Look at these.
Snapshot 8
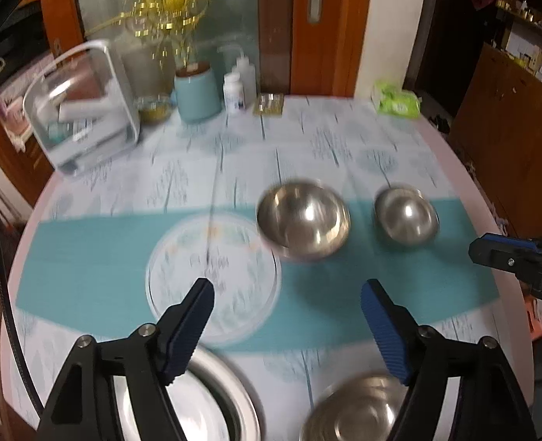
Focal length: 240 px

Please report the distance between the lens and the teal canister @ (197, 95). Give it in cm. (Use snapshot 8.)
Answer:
Approx. 49.3 cm
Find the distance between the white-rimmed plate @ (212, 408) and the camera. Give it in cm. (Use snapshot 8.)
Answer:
Approx. 20.3 cm
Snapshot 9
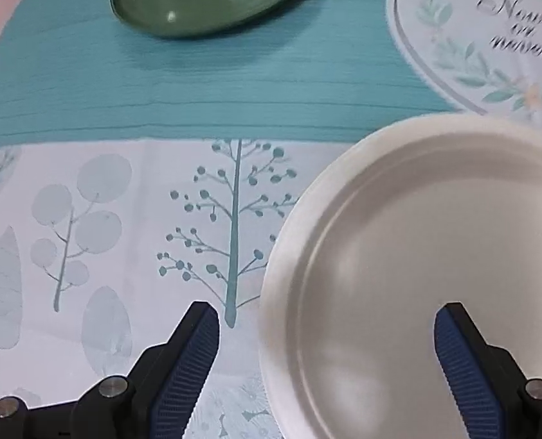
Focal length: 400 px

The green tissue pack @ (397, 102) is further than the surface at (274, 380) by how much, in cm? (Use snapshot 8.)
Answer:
Approx. 30.0 cm
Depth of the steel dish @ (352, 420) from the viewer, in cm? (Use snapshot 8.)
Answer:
Approx. 19.6 cm
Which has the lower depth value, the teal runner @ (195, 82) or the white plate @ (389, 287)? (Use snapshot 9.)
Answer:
The white plate
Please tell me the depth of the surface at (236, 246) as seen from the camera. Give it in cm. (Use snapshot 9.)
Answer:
Approx. 21.3 cm
